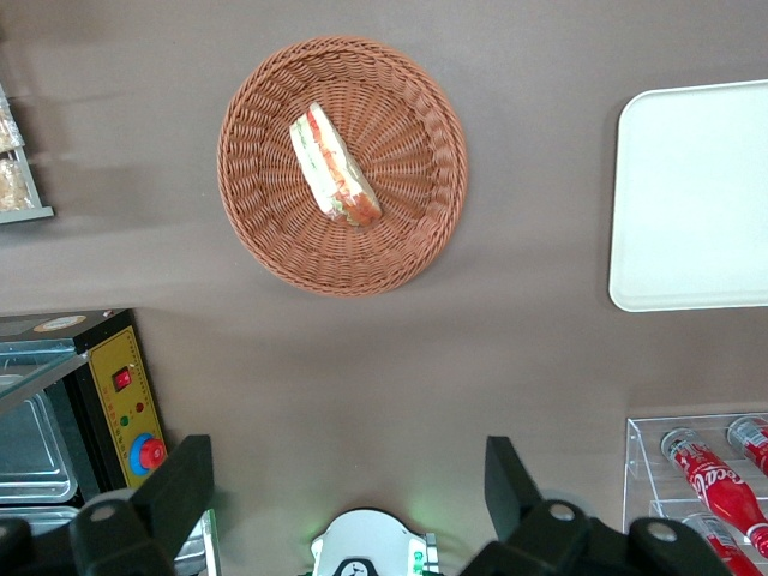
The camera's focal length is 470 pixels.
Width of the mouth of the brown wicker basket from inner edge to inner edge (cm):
28
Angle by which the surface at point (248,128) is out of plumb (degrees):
30
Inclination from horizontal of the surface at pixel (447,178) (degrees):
56
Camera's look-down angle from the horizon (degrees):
73
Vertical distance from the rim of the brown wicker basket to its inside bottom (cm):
5
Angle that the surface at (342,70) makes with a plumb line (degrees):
30
